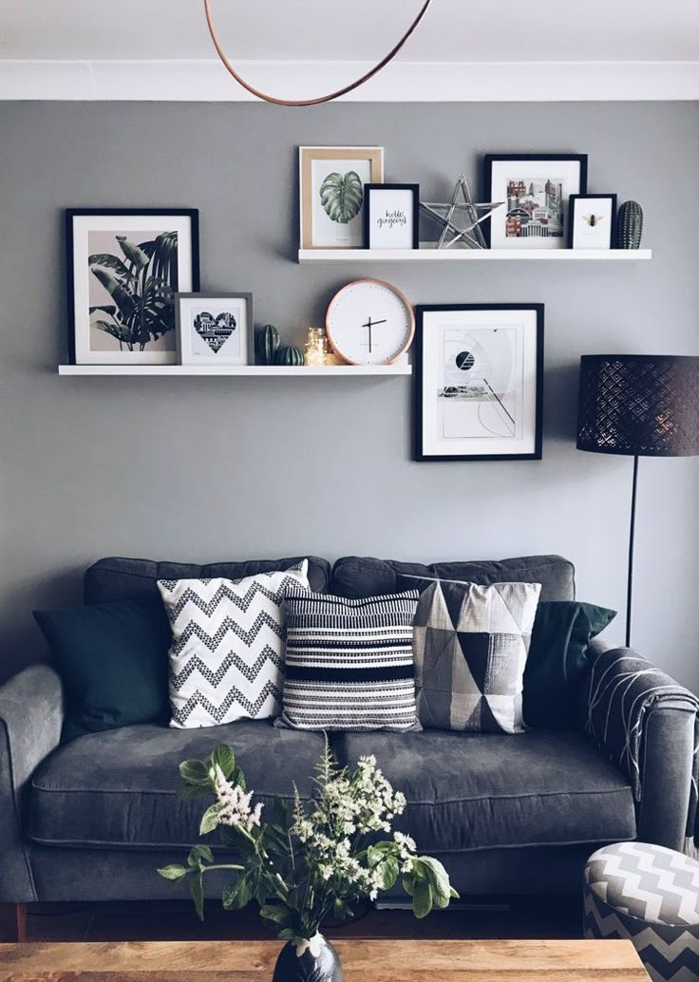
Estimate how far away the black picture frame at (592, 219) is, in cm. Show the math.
Edge pixels: (592, 194), (592, 250)
Real size ~ 19.4 cm
Apparent size = 250 - 194 = 56 px
Focal length ~ 910 px
Depth = focal length * real size / apparent size = 910 * 19.4 / 56 = 315.2 cm
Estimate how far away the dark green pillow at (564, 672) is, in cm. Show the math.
Edge pixels: (578, 601), (552, 730)
Real size ~ 40.0 cm
Apparent size = sqrt((578 - 552)**2 + (730 - 601)**2) = 132 px
Depth = focal length * real size / apparent size = 910 * 40.0 / 132 = 275.8 cm
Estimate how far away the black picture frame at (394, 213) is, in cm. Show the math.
Edge pixels: (391, 183), (391, 250)
Real size ~ 23.0 cm
Apparent size = 250 - 183 = 67 px
Depth = focal length * real size / apparent size = 910 * 23.0 / 67 = 312.4 cm
